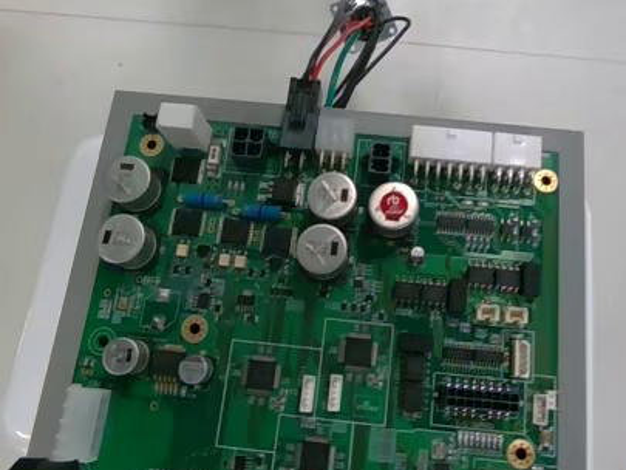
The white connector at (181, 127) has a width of 0.8 inches.
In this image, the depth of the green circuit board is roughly 8.4 inches.
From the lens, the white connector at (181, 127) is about 8.8 inches away.
